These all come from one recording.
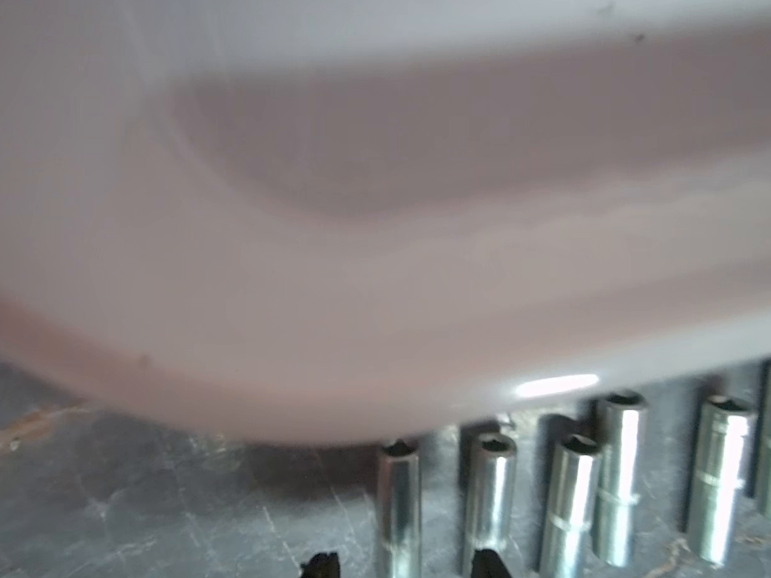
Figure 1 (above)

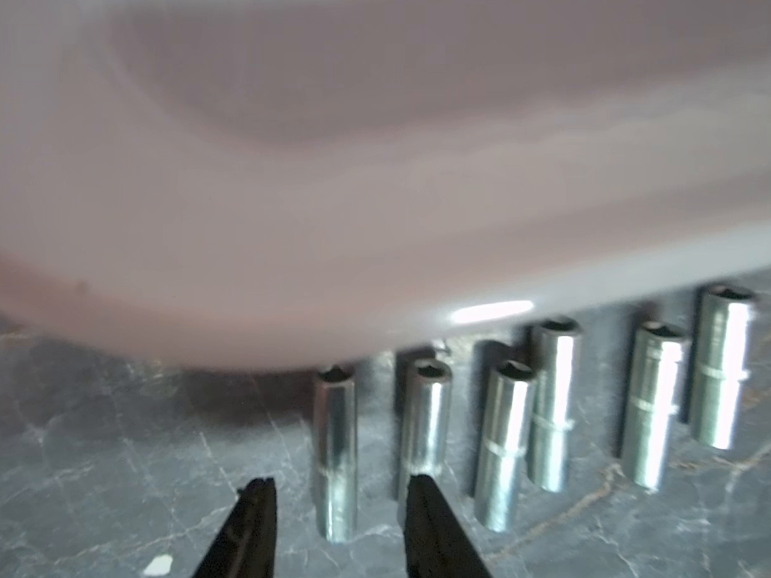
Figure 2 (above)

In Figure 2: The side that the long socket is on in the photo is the right.
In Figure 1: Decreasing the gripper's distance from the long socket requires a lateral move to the right.
